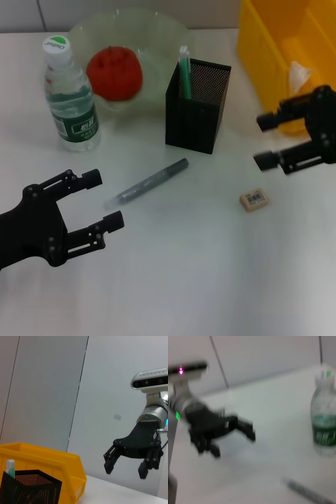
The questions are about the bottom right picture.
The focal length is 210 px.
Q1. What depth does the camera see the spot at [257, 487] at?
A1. Around 41.5 cm.

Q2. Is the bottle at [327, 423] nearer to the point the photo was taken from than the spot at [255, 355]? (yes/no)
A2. Yes

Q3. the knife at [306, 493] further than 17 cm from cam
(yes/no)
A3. Yes

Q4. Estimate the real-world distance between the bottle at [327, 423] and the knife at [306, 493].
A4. My estimate is 13.1 cm.

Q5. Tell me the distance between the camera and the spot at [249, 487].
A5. About 41.8 cm.

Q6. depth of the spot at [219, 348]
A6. Around 79.2 cm.

